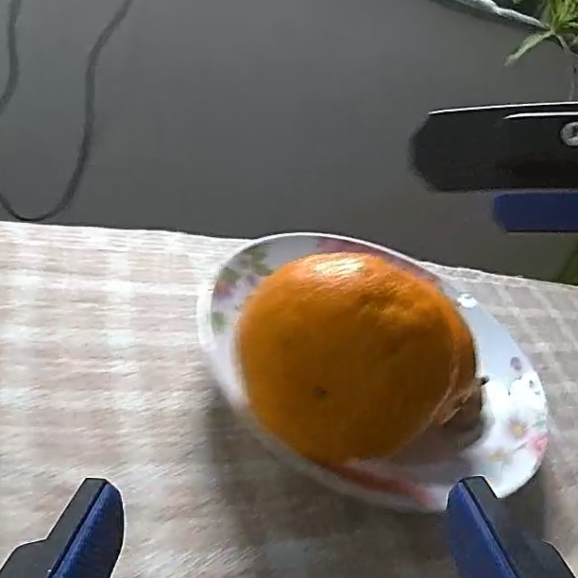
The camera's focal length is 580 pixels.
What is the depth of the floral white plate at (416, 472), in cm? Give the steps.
True span ≈ 17.0 cm
Edges: (213, 278), (534, 473)
Apparent span = √((534 - 213)² + (473 - 278)²) = 376 px
Depth = focal length × true span / apparent span = 580 × 17.0 / 376 = 26.2 cm
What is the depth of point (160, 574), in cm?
18.5
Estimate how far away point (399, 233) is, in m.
0.78
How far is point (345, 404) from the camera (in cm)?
17.7
